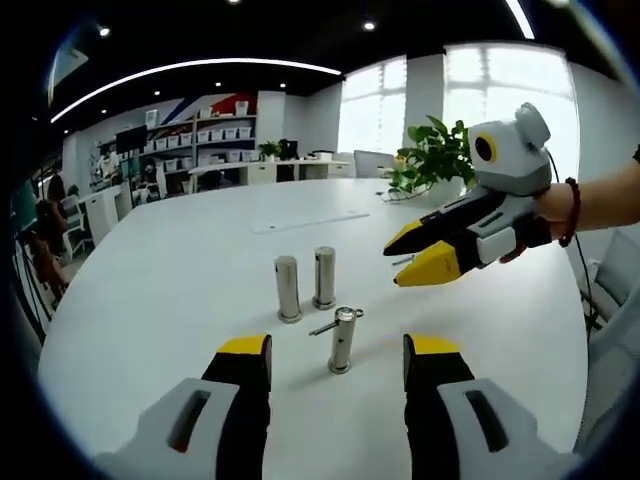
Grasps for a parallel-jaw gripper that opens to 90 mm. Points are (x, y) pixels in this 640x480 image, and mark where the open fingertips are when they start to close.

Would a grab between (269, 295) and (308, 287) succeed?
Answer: Yes

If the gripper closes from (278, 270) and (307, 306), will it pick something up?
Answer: Yes

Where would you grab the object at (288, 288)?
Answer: [[266, 290], [309, 288]]

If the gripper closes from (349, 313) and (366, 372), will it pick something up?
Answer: Yes

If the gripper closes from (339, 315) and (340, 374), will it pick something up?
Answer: Yes

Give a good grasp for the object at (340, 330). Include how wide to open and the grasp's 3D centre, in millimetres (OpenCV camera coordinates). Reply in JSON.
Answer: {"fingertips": [[329, 322], [352, 366]], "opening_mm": 45, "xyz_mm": [6, 71, 142]}

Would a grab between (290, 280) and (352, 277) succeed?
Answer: No

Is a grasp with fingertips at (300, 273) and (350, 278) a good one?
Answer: Yes

